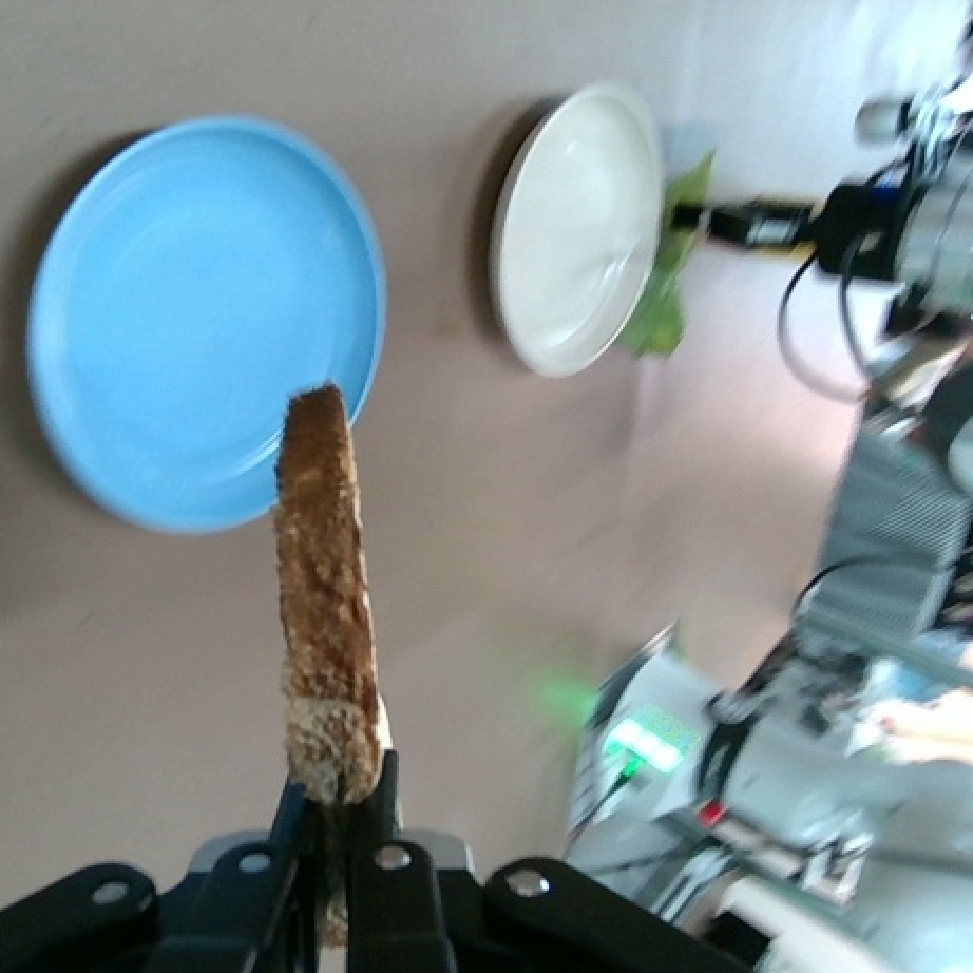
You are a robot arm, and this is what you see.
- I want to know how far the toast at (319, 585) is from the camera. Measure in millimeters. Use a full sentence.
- The estimated depth of the toast at (319, 585) from the camera is 128 millimeters.
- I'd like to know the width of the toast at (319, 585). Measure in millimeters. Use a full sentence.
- The real width of the toast at (319, 585) is roughly 14 millimeters.
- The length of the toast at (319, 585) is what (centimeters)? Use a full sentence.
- In real life, the toast at (319, 585) is about 7.5 centimeters long.
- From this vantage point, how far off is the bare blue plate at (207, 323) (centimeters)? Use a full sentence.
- In this image, the depth of the bare blue plate at (207, 323) is roughly 41.5 centimeters.
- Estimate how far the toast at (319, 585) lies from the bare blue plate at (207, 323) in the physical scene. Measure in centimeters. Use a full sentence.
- As the crow flies, the bare blue plate at (207, 323) to the toast at (319, 585) is 31.4 centimeters.
